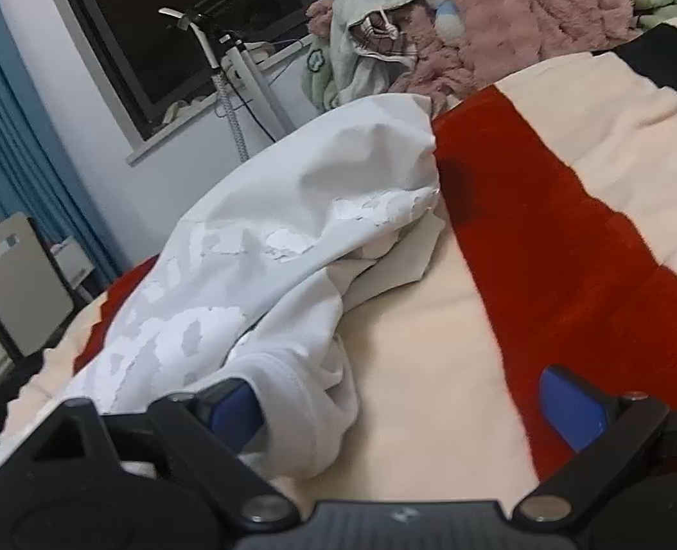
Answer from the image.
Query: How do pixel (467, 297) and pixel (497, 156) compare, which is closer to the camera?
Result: pixel (467, 297)
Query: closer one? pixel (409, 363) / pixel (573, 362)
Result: pixel (573, 362)
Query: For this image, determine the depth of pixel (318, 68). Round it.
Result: roughly 123 centimeters
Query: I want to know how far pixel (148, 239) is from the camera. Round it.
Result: roughly 185 centimeters
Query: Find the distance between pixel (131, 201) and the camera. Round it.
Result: roughly 178 centimeters
